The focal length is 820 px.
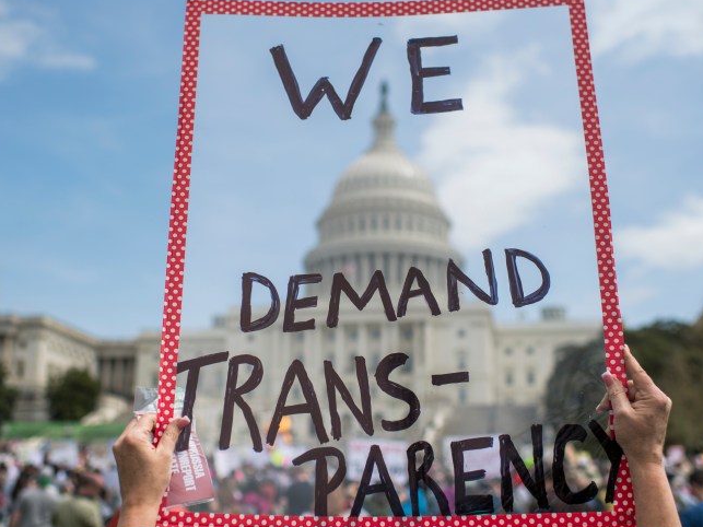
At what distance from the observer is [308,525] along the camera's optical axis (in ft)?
7.22

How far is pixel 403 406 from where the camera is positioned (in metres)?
2.64

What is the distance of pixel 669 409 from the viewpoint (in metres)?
2.04

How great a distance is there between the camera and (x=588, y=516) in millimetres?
2137

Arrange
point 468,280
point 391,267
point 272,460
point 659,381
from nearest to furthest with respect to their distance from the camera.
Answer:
point 468,280 → point 272,460 → point 659,381 → point 391,267

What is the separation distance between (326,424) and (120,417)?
7047 centimetres

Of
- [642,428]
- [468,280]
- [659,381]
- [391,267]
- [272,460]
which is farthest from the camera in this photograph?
[391,267]

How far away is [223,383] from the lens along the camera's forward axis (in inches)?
103

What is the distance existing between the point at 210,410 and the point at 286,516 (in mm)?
1333

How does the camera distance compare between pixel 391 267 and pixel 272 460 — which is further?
pixel 391 267

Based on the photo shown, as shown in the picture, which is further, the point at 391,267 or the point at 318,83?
the point at 391,267

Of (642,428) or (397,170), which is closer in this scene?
(642,428)

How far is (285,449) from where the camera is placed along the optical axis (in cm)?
1474

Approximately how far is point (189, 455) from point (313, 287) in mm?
628

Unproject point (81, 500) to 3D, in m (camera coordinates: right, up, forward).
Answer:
(-2.68, -2.35, 8.20)

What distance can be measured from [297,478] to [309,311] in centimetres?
595

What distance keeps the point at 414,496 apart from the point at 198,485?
577 mm

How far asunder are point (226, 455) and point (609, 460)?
31.3 ft

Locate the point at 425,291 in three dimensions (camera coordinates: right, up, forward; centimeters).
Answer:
(22, -8, 247)

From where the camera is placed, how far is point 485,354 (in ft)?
252

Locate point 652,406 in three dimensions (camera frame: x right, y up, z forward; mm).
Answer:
(741, -352, 2009)

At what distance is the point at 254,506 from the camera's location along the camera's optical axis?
29.5ft

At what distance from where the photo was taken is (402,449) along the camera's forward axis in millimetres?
10395
